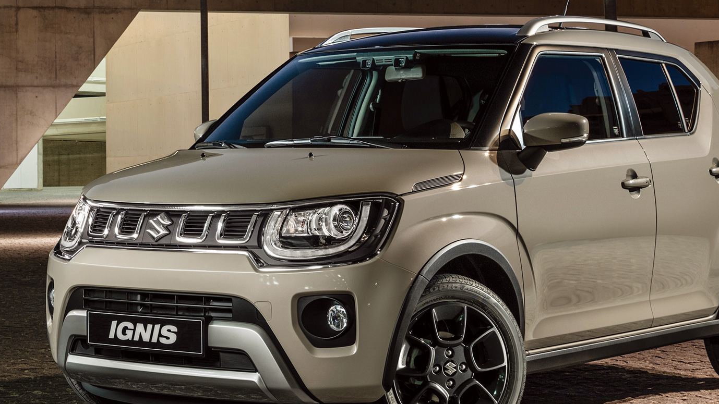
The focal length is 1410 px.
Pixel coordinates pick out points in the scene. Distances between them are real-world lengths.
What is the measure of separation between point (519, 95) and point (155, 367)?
205 centimetres

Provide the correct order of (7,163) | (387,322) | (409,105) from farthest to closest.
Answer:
(7,163) → (409,105) → (387,322)

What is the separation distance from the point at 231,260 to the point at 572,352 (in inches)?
69.6

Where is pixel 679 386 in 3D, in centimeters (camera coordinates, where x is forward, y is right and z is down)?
(783, 175, 101)

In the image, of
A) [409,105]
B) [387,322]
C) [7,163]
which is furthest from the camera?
[7,163]

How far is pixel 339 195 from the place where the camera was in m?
5.46

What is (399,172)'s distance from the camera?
562 cm

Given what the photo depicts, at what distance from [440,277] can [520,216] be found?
1.91 feet

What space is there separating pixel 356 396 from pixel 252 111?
83.4 inches

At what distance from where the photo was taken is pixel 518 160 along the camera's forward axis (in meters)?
6.15

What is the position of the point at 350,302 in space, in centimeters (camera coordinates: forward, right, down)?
(536, -3, 38)

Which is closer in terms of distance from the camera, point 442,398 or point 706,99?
point 442,398

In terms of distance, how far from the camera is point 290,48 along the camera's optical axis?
39890 millimetres

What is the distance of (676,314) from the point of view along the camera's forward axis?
702cm

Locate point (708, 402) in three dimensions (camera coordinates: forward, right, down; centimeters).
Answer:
(730, 178, 102)

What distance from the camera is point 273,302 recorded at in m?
5.33

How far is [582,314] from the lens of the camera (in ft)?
21.0

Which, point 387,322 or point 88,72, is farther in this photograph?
point 88,72

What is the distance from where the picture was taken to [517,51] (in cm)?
653

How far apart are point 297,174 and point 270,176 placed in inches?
4.2

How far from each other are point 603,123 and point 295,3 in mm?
31719

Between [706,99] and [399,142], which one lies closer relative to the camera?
[399,142]

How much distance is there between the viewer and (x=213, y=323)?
17.8ft
